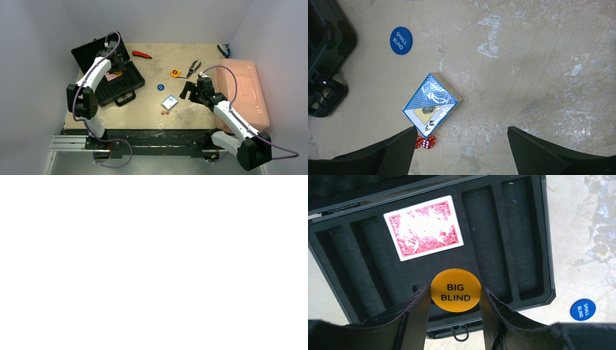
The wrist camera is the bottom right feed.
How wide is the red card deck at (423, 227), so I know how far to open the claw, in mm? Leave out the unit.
91

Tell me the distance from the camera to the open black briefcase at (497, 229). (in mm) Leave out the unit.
233

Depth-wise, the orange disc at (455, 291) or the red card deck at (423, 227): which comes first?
orange disc

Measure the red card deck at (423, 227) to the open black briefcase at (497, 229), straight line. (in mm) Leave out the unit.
106

